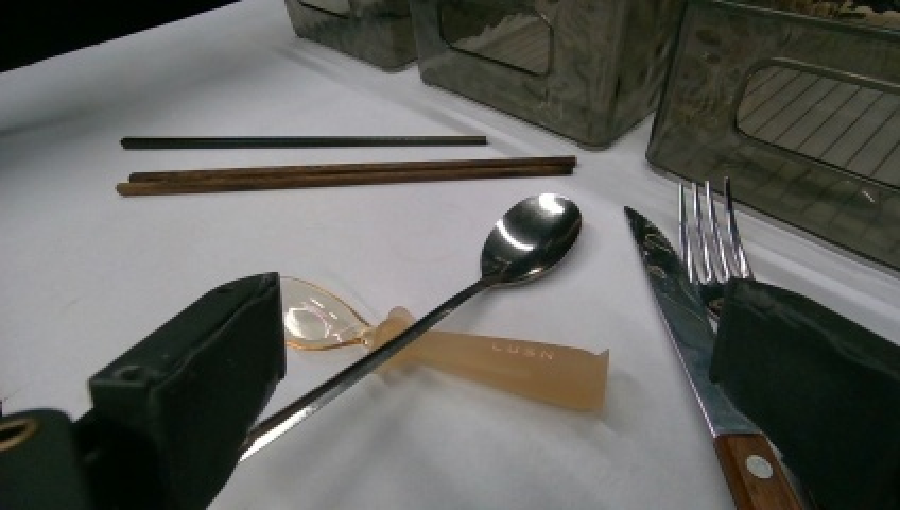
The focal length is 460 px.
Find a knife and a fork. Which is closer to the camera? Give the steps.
Knife: at (760, 487), depth: about 11.6 cm
Fork: at (720, 264), depth: about 17.6 cm
Compare the depths: 11.6 < 17.6
Closer: knife
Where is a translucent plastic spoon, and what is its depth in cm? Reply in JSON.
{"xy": [555, 375], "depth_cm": 14.1}
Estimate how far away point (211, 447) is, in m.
0.066
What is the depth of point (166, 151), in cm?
29.3
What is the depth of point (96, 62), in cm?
42.4
